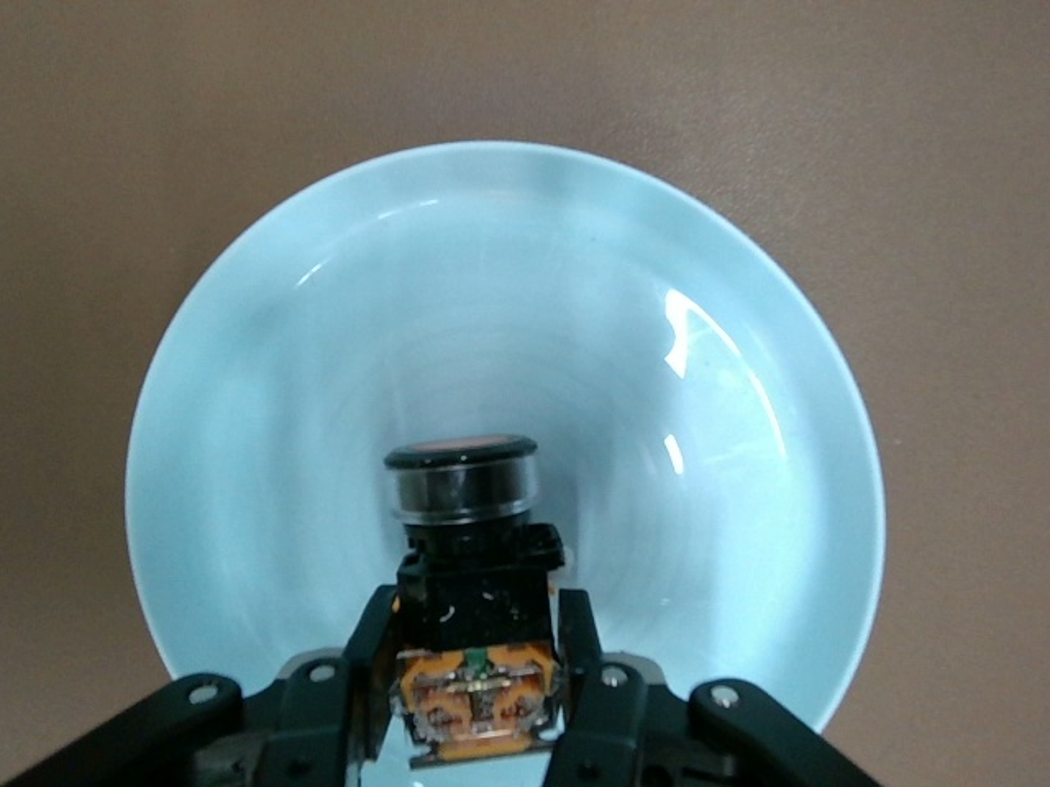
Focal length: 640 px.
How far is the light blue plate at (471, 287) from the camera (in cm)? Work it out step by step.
Real span ≈ 17.7 cm
Opposite edges: (140, 401), (875, 449)
Apparent span = √((875 - 140)² + (449 - 401)²) = 737 px
Depth = focal length × real span / apparent span = 640 × 17.7 / 737 = 15.4 cm
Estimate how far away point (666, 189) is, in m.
0.139
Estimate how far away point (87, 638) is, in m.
0.190
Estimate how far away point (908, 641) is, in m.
0.165
